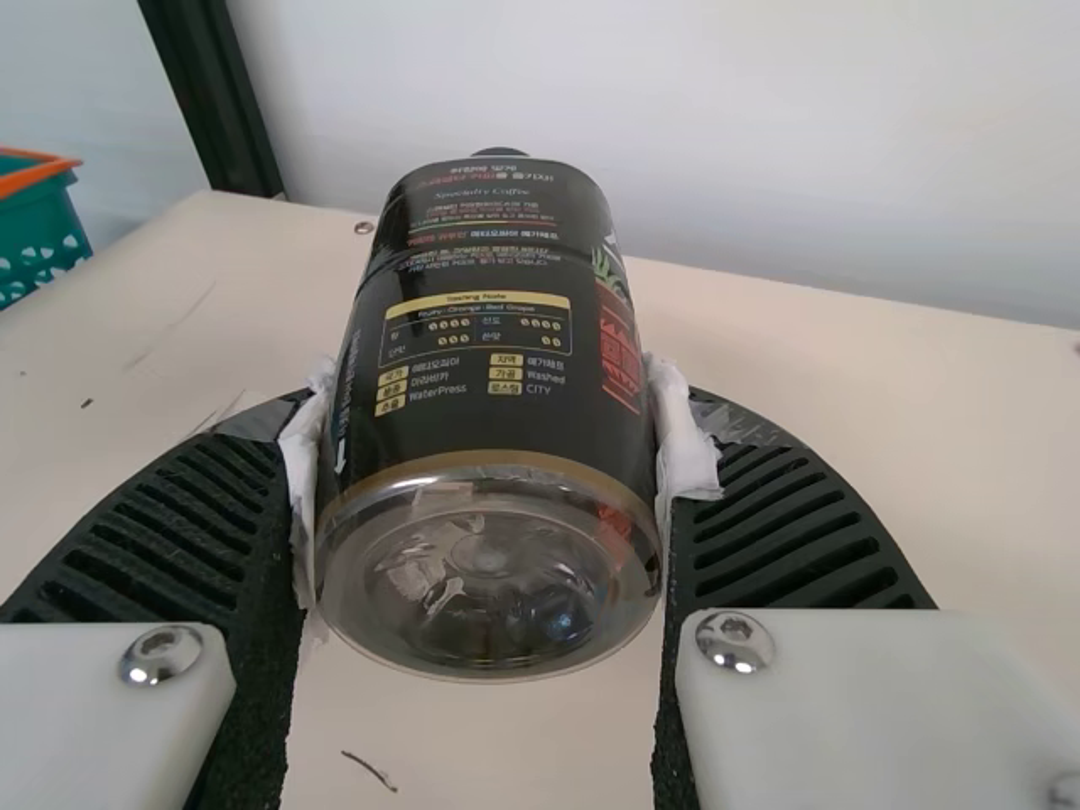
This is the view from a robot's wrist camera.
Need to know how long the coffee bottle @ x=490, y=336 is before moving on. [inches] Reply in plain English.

At its longest, the coffee bottle @ x=490, y=336 measures roughly 4.0 in.

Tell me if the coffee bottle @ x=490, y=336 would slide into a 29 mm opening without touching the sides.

no

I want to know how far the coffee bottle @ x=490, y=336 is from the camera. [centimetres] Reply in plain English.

Measured from the camera, the coffee bottle @ x=490, y=336 is 10.3 cm away.

